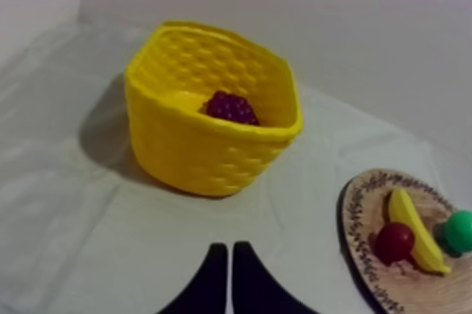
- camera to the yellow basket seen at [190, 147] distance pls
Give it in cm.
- ~32.8 cm
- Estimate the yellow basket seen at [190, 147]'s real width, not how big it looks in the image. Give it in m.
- ~0.172 m
